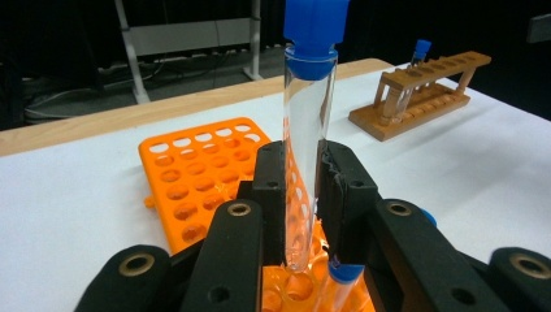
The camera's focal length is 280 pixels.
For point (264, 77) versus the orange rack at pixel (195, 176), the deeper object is point (264, 77).
